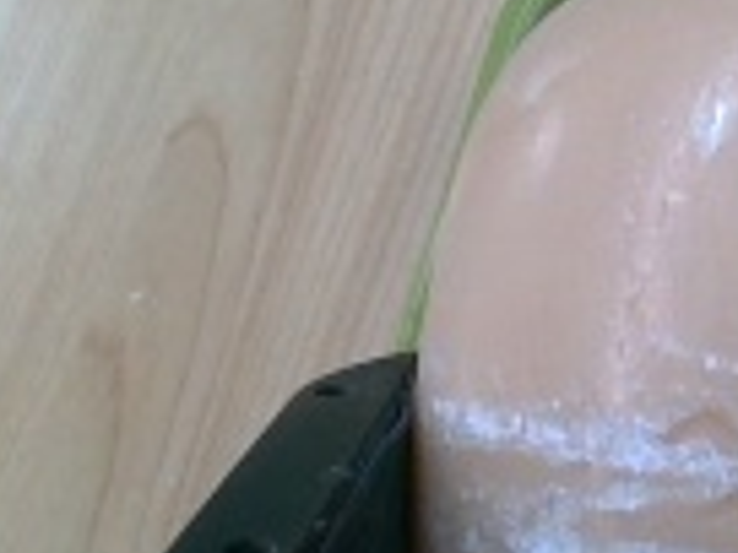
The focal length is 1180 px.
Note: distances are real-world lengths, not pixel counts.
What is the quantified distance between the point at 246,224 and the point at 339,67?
32 millimetres

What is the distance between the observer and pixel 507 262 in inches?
3.15

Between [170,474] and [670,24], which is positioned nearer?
[670,24]

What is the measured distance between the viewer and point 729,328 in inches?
2.77

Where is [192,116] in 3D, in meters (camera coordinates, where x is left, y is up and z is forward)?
(0.029, 0.028, 0.228)

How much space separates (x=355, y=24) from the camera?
0.221m

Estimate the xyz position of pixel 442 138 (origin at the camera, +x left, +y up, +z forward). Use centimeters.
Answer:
(-1.3, 2.4, 21.0)

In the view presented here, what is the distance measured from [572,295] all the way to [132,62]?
172 mm

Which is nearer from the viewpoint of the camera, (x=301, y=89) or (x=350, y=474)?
(x=350, y=474)

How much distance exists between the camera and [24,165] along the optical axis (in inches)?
9.34

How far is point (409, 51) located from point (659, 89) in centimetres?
14.1

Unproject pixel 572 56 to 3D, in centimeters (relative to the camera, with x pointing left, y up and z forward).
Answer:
(-1.4, 1.5, 8.4)

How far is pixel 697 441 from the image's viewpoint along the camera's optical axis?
2.74 inches

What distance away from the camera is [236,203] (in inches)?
8.67

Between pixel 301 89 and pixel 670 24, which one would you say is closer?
pixel 670 24

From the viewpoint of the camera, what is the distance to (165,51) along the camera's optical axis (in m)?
0.233

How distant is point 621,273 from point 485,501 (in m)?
0.017

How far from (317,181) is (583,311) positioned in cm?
14.4

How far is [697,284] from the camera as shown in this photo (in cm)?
7.2

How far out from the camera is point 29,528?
0.713ft

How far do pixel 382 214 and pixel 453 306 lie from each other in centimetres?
12.7
